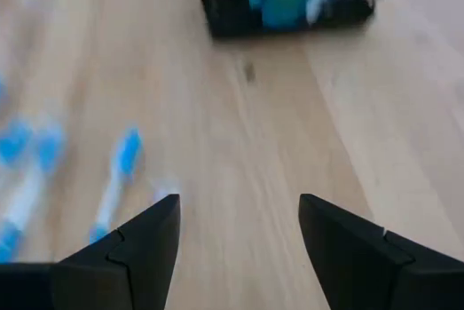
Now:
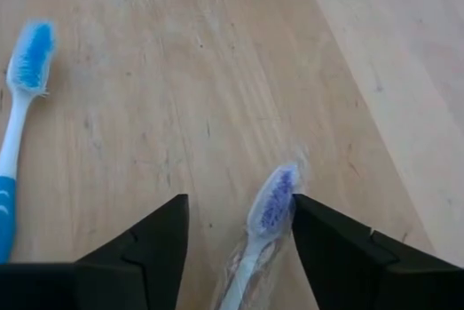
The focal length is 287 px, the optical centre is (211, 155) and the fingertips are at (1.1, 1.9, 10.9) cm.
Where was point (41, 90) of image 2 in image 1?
[131, 172]
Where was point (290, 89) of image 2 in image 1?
[302, 179]
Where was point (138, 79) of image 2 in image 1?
[194, 166]
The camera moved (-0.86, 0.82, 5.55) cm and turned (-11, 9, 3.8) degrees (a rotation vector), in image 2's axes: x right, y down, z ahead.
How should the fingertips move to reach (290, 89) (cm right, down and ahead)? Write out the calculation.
Same point in image 1: (302, 179)
Lens distortion: small
Corrected for the turn = (302, 179) rotated by (11, -9, -3.8) degrees = (254, 119)
Parallax in x = 254 - 290 = -36 px
Pixels from centre = 254 - 211 = 43 px
Depth = (focal length * move right - pixels from centre * move ahead) / parallax = (287 * (-0.86) - 43 * 5.55) / (-36) = (-246.82 - 238.65) / (-36) = -485.47 / (-36) = 13.5 cm
Right of the camera = (x - centre x) * depth / focal length = (290 - 211) * 13.5 / 287 = 3.7 cm
Down from the camera = (y - centre y) * depth / focal length = (89 - 155) * 13.5 / 287 = -3.1 cm
From the fingertips = (right, down, depth) - fingertips = (3.7, -3.1, 13.5) - (1.1, 1.9, 10.9) = (2.6, -5.0, 2.6) cm
Between the fingers? no
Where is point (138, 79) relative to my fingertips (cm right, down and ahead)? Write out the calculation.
Same point in image 1: (194, 166)
Lens distortion: small
Corrected for the turn = (194, 166) rotated by (11, -9, -3.8) degrees = (146, 113)
Parallax in y = 113 - 79 = 34 px
Pixels from centre = 113 - 155 = -42 px
Depth = (focal length * move down - pixels from centre * move ahead) / parallax = (287 * 0.82 - (-42) * 5.55) / 34 = (235.34 - (-233.1)) / 34 = 468.44 / 34 = 13.8 cm
Right of the camera = (x - centre x) * depth / focal length = (138 - 211) * 13.8 / 287 = -3.5 cm
Down from the camera = (y - centre y) * depth / focal length = (79 - 155) * 13.8 / 287 = -3.7 cm
From the fingertips = (right, down, depth) - fingertips = (-3.5, -3.7, 13.8) - (1.1, 1.9, 10.9) = (-4.6, -5.6, 2.9) cm
Between the fingers? no
